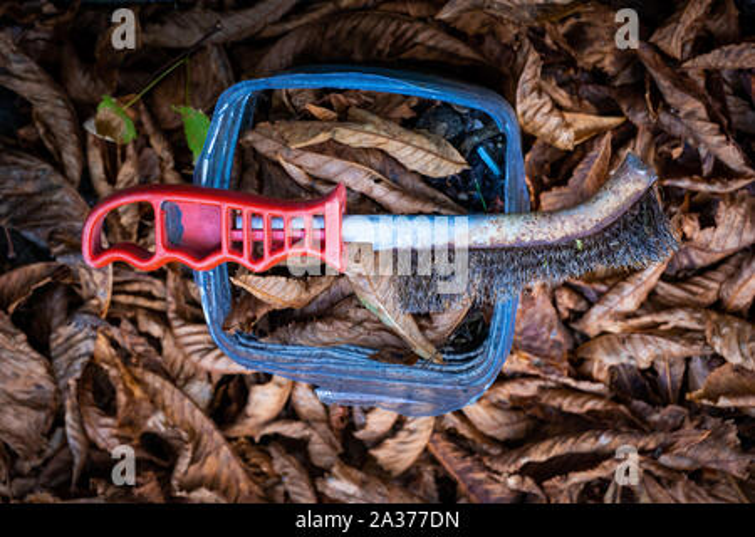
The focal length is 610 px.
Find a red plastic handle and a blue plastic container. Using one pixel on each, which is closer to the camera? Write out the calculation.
Red plastic handle: pixel (217, 229), depth: about 27.2 cm
Blue plastic container: pixel (353, 361), depth: about 31.8 cm
Compare the depths: 27.2 < 31.8
Answer: red plastic handle
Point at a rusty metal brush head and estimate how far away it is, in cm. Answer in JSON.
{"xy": [554, 245], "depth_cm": 27.2}
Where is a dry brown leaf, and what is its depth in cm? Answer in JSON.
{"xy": [366, 42], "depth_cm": 30.8}
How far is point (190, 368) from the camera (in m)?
0.352
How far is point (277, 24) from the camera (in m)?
0.318
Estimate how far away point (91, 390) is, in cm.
35.2
